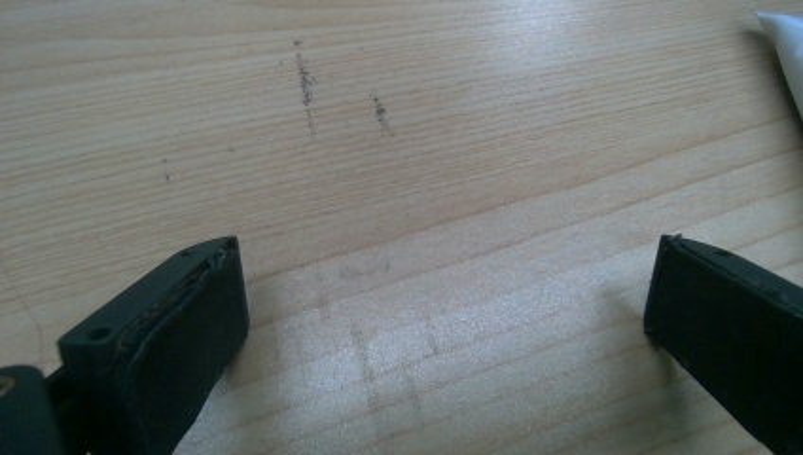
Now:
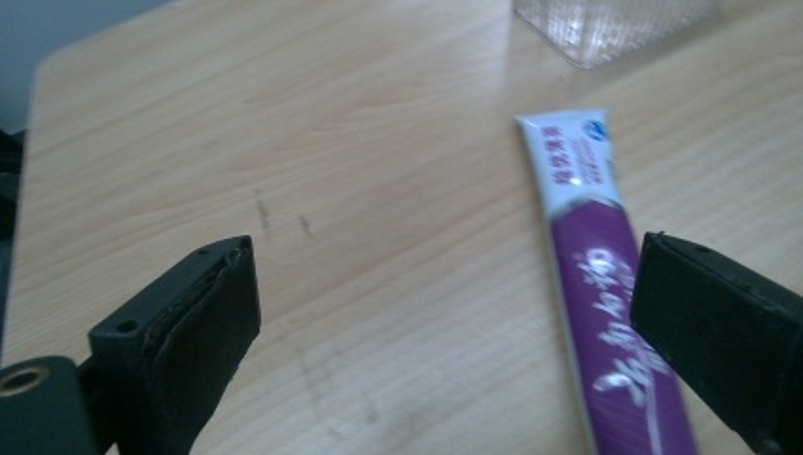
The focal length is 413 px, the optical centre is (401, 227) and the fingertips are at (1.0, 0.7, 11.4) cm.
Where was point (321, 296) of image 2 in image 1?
[404, 238]
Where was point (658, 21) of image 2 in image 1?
out of view
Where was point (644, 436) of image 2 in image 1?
out of view
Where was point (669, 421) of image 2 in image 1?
out of view
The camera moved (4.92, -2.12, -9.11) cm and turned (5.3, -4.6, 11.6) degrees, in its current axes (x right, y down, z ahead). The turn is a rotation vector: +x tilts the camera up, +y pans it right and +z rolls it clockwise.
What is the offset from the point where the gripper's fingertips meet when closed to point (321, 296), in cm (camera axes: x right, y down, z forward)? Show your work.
Same point in image 1: (404, 238)
Lens distortion: small
Without the rotation = (404, 238) rotated by (-5.3, 4.6, -11.6) degrees = (443, 272)
Disparity in x = 443 - 321 = 122 px
Pixels from centre = 443 - 401 = 42 px
Depth = (focal length * move right - pixels from centre * move ahead) / disparity = (413 * 4.92 - 42 * (-9.11)) / 122 = (2031.96 - (-382.62)) / 122 = 2414.58 / 122 = 19.8 cm
Right of the camera = (x - centre x) * depth / focal length = (321 - 401) * 19.8 / 413 = -3.8 cm
Down from the camera = (y - centre y) * depth / focal length = (296 - 227) * 19.8 / 413 = 3.3 cm
From the fingertips = (right, down, depth) - fingertips = (-3.8, 3.3, 19.8) - (1.0, 0.7, 11.4) = (-4.8, 2.6, 8.4) cm
Is that point where the fingertips would close? no
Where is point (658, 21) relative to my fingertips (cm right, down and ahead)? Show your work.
Same point in image 1: out of view, so can't triangulate
Depth: about 23.3 cm
Right of the camera: about 14.6 cm
Down from the camera: about -11.8 cm
From the fingertips = (right, down, depth) - fingertips = (14.6, -11.8, 23.3) - (1.0, 0.7, 11.4) = (13.6, -12.5, 11.9) cm
Is that point where the fingertips would close? no
